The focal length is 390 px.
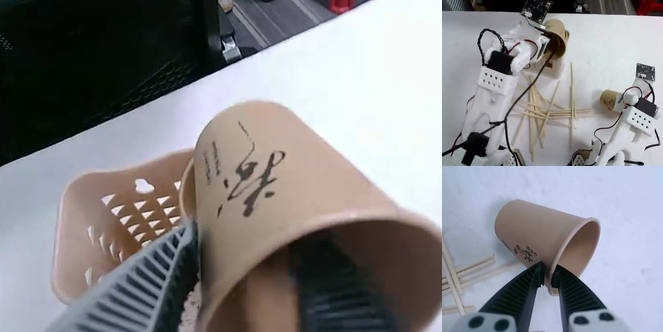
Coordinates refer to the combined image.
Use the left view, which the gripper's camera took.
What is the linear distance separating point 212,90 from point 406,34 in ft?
0.711

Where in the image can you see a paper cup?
(288, 192)

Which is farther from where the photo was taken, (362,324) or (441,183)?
(441,183)

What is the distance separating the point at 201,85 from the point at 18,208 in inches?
9.19

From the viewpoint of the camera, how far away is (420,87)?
1.252ft

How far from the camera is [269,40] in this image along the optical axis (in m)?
1.407

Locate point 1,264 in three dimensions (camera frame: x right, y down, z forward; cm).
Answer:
(-21.2, 9.5, 37.5)

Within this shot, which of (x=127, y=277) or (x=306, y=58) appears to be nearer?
(x=127, y=277)

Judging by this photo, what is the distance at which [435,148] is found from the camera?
35.0 centimetres

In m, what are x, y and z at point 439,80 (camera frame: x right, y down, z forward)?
(0.216, -0.084, 0.382)

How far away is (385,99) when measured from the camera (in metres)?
0.382

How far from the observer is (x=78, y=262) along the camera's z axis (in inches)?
8.40

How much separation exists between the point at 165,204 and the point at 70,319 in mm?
181

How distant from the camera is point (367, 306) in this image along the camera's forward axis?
3.57 inches

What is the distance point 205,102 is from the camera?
41.8cm

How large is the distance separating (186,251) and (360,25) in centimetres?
40.0

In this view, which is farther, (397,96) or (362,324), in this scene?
(397,96)

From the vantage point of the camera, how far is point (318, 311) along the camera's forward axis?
89 millimetres

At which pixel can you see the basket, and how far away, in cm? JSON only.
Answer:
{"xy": [92, 209], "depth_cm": 24.2}
